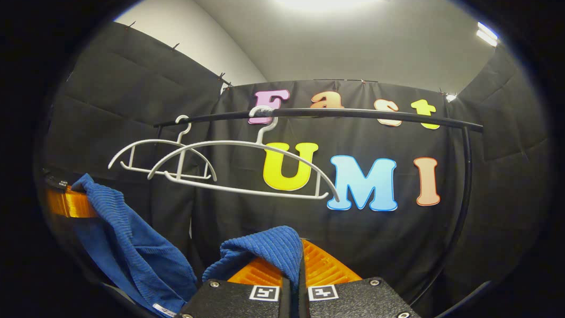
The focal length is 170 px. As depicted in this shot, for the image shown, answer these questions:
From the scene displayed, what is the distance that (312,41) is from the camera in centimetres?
173.2

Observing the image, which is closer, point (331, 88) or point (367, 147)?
point (367, 147)

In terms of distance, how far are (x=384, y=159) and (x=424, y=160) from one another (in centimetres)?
25.6

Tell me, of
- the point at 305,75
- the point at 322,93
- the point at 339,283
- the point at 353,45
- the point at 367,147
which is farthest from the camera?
the point at 305,75

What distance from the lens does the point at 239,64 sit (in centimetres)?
206.6

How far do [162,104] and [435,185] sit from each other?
65.71 inches

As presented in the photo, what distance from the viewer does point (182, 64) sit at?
0.912 meters

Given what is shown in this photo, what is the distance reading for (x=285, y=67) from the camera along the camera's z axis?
235.3 centimetres

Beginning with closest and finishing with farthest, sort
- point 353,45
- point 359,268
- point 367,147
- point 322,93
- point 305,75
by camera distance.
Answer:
point 359,268, point 367,147, point 322,93, point 353,45, point 305,75

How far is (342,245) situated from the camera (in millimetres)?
665

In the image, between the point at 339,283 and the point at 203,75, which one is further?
the point at 203,75

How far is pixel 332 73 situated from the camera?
2340 millimetres

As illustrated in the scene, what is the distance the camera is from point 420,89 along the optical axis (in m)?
0.870

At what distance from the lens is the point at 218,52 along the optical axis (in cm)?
168.3

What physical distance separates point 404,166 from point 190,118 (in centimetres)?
94.7

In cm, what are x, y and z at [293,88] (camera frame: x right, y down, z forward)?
(7.3, -58.3, 112.9)

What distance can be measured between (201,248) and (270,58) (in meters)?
2.762

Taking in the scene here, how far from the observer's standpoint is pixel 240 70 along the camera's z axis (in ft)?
6.898

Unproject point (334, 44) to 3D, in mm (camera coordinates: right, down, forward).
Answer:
(665, -1761, 1707)

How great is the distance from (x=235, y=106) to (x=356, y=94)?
2.880 feet

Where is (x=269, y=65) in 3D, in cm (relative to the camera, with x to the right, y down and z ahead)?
(-23.5, -171.6, 237.0)

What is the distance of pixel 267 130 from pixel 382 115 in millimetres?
217

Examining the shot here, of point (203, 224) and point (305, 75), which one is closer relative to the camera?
point (203, 224)
